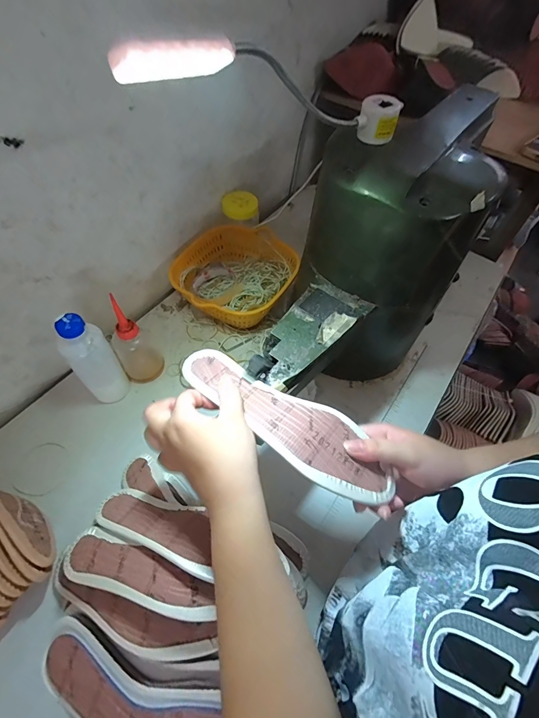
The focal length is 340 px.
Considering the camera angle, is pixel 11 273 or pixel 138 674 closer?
pixel 138 674

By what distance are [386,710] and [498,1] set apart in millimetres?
1160

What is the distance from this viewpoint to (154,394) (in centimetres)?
55.9

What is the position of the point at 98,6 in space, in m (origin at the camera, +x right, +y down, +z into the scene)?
(-0.179, -0.369, 0.355)

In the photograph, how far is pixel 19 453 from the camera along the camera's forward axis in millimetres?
482

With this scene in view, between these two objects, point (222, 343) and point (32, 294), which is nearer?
point (32, 294)

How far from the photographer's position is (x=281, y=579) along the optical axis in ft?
0.89

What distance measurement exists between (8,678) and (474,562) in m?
0.50

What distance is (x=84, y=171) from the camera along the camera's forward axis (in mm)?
432

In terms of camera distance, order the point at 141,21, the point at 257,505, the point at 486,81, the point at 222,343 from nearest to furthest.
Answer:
the point at 257,505, the point at 141,21, the point at 222,343, the point at 486,81

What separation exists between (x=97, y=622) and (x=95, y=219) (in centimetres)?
49.6

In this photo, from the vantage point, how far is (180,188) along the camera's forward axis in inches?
22.41

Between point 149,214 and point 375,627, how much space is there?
0.59 metres

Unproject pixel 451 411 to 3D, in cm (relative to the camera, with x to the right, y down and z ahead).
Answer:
(57.3, 16.5, 106.7)

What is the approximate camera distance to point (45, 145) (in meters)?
0.38

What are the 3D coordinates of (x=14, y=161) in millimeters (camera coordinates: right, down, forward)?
(-272, -211, 361)

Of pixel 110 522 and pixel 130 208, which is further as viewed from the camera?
pixel 130 208

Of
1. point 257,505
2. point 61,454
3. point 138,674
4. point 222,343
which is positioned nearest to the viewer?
point 257,505

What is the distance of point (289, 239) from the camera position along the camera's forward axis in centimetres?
84.8

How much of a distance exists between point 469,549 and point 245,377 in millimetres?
239

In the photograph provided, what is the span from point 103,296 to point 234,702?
0.52 metres

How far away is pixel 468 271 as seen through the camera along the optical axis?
0.73 m

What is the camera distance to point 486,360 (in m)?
1.39
